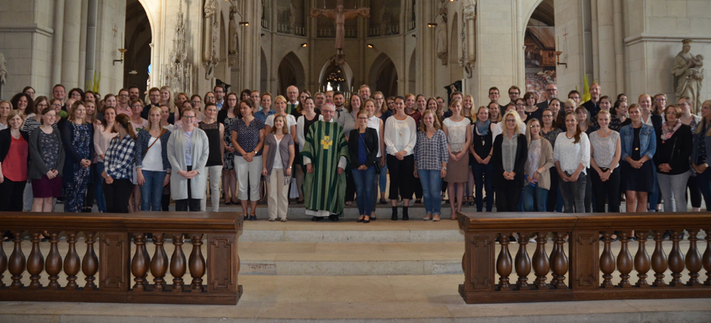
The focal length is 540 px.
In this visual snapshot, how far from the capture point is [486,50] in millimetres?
15775

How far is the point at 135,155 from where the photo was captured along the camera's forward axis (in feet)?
20.6

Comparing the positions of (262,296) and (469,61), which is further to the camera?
(469,61)

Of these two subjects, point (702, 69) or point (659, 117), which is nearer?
point (659, 117)

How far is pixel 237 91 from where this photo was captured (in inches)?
853

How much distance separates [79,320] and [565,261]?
360cm

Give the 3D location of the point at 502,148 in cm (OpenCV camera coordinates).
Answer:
(182, -16, 672)

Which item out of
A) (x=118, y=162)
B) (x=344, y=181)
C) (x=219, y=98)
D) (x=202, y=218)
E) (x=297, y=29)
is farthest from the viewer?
(x=297, y=29)

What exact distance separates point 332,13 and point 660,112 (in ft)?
71.0

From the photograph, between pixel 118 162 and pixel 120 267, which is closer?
pixel 120 267

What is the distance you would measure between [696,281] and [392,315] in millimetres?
2534

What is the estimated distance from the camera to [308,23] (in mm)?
33275

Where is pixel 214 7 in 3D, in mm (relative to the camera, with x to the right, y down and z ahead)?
(-4195, -4557, 16144)

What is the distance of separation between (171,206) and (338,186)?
2446mm

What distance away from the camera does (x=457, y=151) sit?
7376mm

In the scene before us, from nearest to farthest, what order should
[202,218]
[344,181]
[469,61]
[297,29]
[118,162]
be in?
[202,218] → [118,162] → [344,181] → [469,61] → [297,29]

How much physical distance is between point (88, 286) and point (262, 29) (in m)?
27.7

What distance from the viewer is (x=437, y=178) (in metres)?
7.24

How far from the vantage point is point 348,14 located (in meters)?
26.9

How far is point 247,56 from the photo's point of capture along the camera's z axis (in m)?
22.7

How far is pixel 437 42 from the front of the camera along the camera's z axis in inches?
802

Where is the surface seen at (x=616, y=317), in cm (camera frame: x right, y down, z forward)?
(189, 113, 393)

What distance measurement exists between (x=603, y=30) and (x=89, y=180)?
9663mm
